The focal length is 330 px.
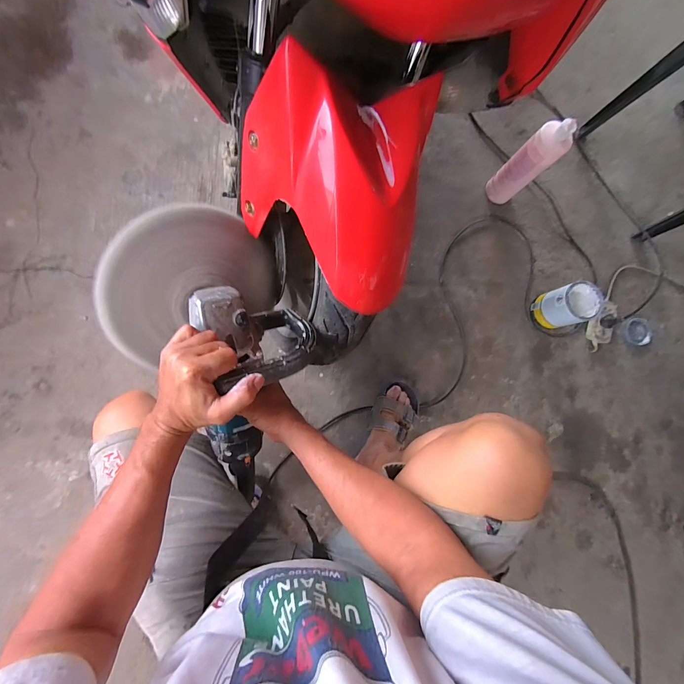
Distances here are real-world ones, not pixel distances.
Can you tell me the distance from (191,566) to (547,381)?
90.9 centimetres

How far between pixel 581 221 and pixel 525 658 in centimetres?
110.0

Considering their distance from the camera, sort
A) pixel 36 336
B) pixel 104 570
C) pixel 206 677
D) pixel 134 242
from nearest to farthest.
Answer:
pixel 206 677 < pixel 104 570 < pixel 134 242 < pixel 36 336

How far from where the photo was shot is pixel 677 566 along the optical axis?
888 mm

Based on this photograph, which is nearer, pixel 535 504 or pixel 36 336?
pixel 535 504

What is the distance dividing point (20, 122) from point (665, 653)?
209.0cm

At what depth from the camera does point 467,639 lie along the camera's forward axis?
9.22 inches

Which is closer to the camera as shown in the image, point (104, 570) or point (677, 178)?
point (104, 570)

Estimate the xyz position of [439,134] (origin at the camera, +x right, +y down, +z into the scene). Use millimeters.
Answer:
(277, -593, 950)

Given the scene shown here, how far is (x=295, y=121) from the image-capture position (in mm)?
350

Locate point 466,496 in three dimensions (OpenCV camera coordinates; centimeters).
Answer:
(13.8, 17.3, 36.7)

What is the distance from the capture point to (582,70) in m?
1.104

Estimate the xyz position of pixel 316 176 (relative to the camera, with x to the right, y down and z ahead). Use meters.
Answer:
(-0.031, -0.194, 0.387)

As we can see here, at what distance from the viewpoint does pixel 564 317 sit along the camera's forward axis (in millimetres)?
801

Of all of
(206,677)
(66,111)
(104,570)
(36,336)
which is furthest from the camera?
(66,111)

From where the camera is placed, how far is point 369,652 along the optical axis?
245mm

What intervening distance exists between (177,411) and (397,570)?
29.3 cm

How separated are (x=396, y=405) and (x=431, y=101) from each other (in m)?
0.566

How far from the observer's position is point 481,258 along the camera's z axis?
36.05 inches

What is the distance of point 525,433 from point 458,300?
532mm

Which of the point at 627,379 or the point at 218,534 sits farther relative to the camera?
the point at 627,379

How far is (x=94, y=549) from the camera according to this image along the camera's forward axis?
32.3 cm

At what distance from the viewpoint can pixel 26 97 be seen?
79.5 cm
